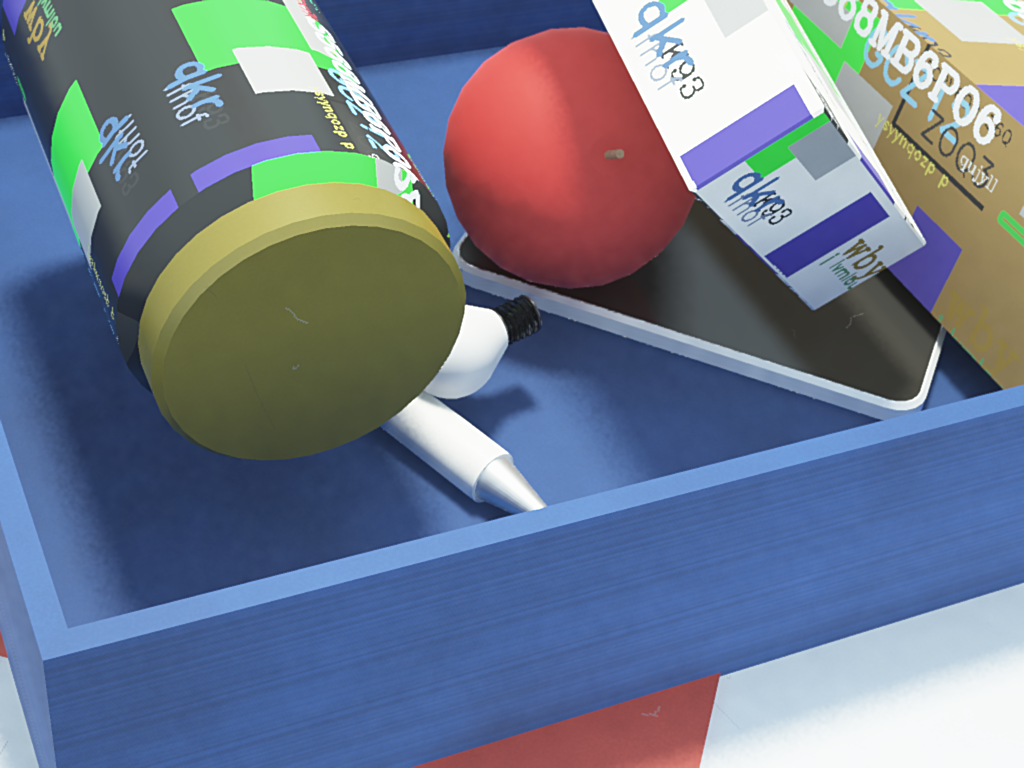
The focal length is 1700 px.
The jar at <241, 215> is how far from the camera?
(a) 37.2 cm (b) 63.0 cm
(a)
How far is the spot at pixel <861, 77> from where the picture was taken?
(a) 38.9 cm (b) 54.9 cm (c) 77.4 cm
(b)
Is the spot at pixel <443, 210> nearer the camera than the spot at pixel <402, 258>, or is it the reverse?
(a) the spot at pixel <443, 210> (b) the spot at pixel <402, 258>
(b)
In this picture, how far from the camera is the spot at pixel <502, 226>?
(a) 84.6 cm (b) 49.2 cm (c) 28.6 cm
(b)
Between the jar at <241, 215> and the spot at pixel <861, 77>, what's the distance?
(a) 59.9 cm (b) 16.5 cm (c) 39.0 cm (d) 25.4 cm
(d)
